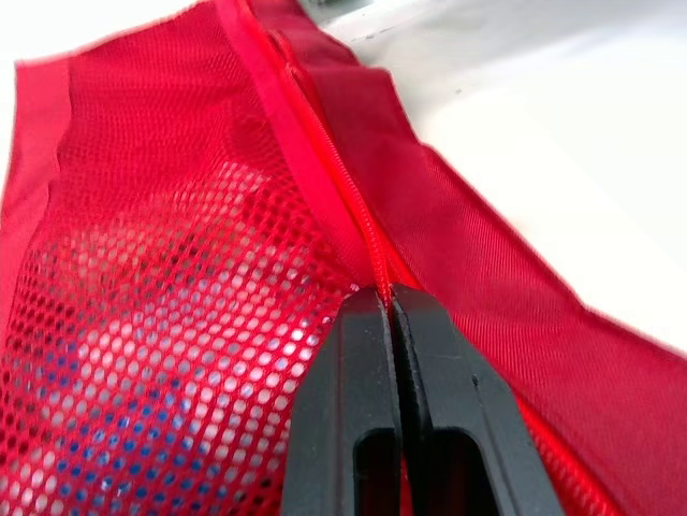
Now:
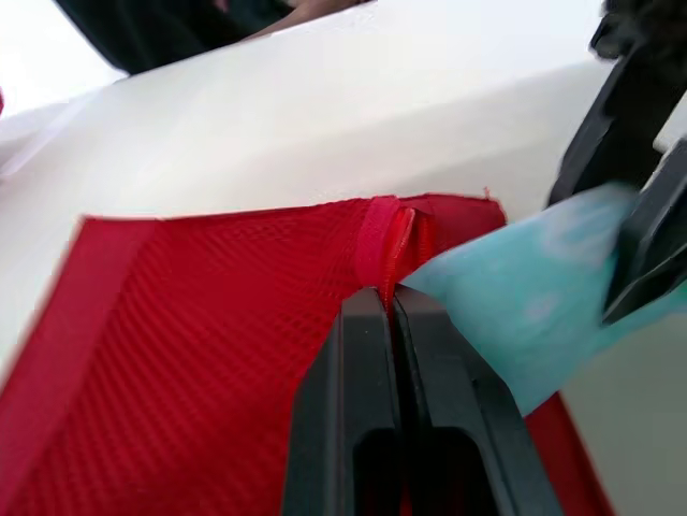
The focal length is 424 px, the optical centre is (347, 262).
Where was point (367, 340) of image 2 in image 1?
on the gripper
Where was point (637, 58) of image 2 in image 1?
out of view
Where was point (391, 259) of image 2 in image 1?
moved
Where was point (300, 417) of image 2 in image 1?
on the gripper
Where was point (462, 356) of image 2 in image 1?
on the gripper
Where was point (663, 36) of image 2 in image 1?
out of view
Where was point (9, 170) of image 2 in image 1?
out of view
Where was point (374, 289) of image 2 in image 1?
on the gripper
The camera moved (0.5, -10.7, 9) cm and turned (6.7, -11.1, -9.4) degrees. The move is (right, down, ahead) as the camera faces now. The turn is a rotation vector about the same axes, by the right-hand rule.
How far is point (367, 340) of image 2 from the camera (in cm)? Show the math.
In image 1: it moves with the camera, so can't triangulate
Depth by eye ≈ 7.0 cm
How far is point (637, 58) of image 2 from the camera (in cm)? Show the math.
In image 1: out of view, so can't triangulate
Depth by eye ≈ 11.7 cm
